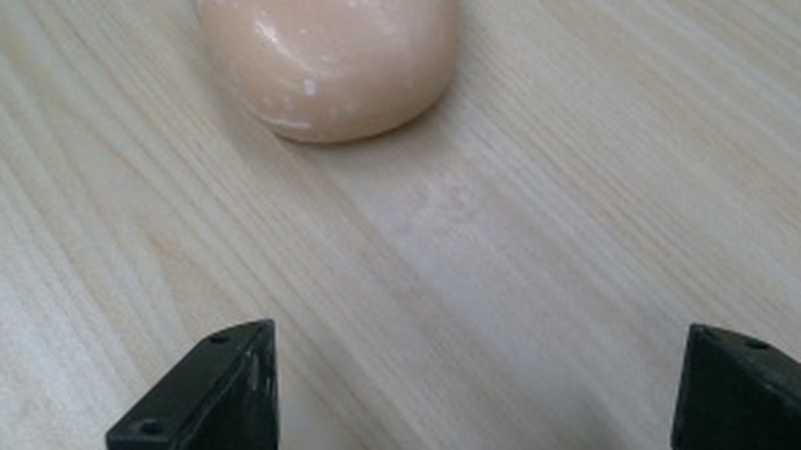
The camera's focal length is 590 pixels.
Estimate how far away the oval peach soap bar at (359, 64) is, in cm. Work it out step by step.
Physical size ≈ 5.2 cm
Edges: (216, 64), (453, 64)
Apparent size = 453 - 216 = 237 px
Depth = focal length * physical size / apparent size = 590 * 5.2 / 237 = 12.9 cm
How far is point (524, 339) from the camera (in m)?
0.129
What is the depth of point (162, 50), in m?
0.148
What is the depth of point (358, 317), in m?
0.129
